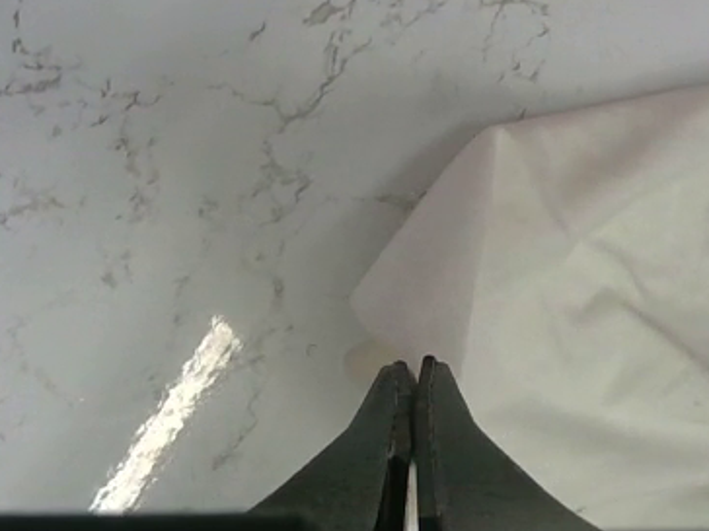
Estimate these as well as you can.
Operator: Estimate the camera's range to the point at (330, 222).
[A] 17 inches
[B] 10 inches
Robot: [B] 10 inches
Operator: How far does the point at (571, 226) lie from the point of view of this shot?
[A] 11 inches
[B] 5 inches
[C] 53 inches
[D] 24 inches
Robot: [A] 11 inches
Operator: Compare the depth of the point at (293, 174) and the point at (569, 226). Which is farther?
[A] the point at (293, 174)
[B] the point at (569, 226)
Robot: [B] the point at (569, 226)
